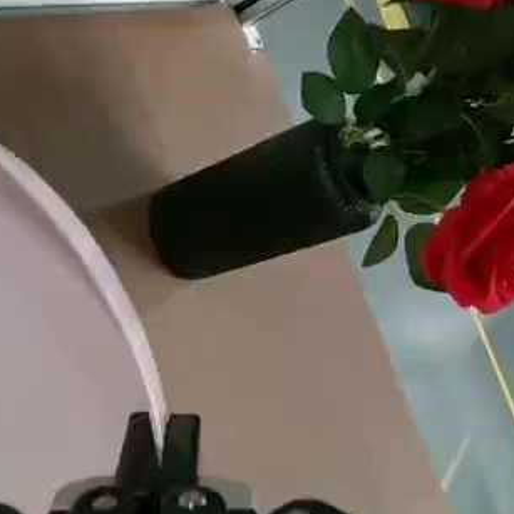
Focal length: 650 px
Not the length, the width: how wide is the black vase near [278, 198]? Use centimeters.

8.9 centimeters.

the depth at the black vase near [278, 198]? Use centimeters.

49.7 centimeters.

